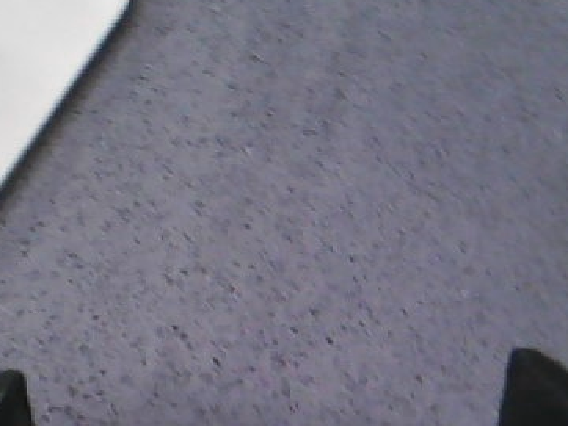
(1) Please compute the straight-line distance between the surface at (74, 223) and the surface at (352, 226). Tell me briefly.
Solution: The 3D distance between the surface at (74, 223) and the surface at (352, 226) comes to 0.126 m.
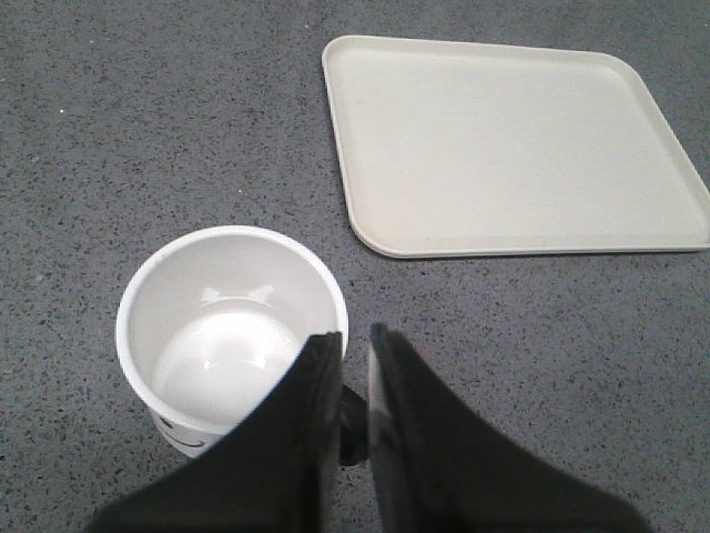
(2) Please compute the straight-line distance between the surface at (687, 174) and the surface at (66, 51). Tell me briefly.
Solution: The 3D distance between the surface at (687, 174) and the surface at (66, 51) comes to 0.503 m.
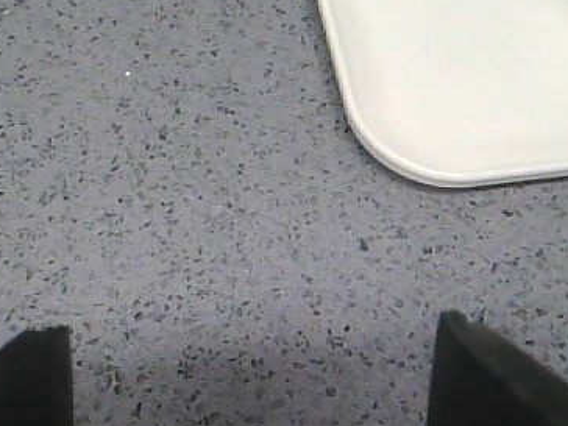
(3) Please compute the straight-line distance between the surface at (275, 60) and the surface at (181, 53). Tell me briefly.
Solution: The 3D distance between the surface at (275, 60) and the surface at (181, 53) comes to 0.033 m.
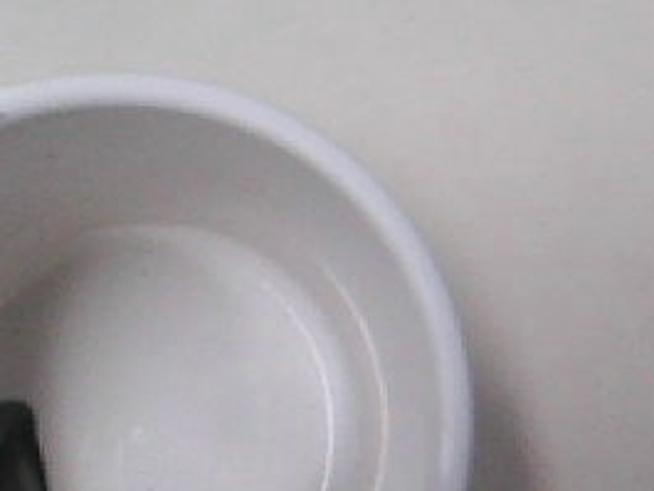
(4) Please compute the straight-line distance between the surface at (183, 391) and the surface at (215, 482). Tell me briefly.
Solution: The 3D distance between the surface at (183, 391) and the surface at (215, 482) comes to 0.019 m.
